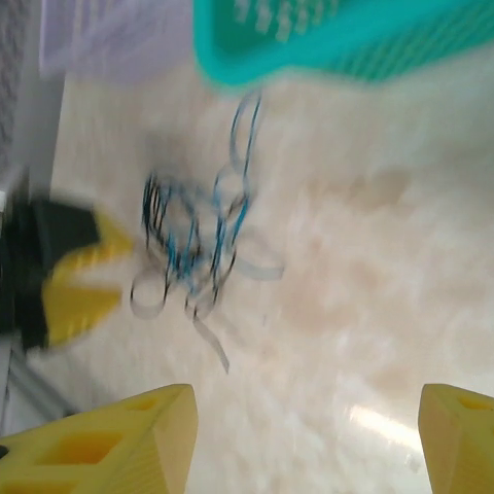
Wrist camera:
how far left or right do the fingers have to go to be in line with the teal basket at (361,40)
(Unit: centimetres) Probably 2 centimetres to the right.
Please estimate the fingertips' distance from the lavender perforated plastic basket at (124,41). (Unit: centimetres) The fingertips are 36 centimetres from the lavender perforated plastic basket at (124,41).
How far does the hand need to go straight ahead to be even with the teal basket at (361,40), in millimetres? 89 millimetres from the fingertips.
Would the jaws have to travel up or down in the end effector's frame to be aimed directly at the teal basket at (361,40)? In the end effector's frame, pointing straight at the teal basket at (361,40) requires the gripper to move up.
